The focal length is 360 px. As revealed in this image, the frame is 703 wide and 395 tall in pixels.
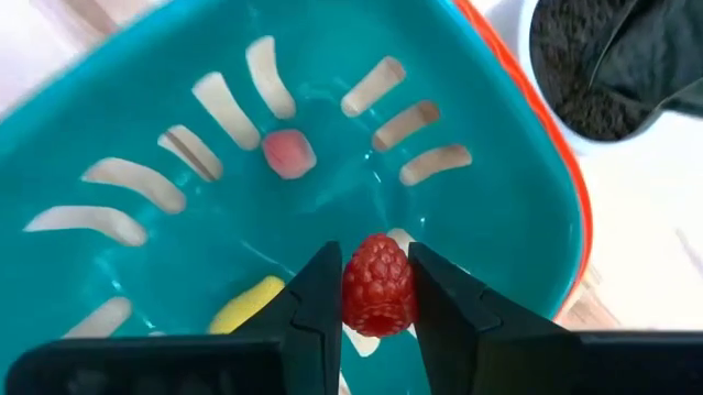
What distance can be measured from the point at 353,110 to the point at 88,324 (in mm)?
174

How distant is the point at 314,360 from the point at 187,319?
169mm

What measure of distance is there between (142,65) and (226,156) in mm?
72

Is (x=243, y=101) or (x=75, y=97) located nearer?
(x=75, y=97)

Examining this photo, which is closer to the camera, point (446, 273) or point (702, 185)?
point (446, 273)

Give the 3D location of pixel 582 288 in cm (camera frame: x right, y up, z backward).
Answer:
(16.6, -6.6, -25.6)

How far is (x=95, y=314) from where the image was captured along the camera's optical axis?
176 millimetres

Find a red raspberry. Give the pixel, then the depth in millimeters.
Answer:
[379,288], 92 millimeters

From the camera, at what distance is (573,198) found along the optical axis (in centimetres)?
14.3

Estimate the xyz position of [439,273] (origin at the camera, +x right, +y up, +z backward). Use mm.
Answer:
(20, -18, -83)

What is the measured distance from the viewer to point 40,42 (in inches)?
6.98

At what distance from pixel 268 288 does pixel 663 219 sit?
0.962 ft

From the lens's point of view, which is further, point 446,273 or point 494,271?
point 494,271

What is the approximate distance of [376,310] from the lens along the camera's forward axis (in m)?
0.092

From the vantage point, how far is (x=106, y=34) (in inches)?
7.22

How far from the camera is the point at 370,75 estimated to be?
18.5 cm

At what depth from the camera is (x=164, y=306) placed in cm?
19.2

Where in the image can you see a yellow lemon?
[246,306]

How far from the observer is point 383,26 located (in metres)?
0.159
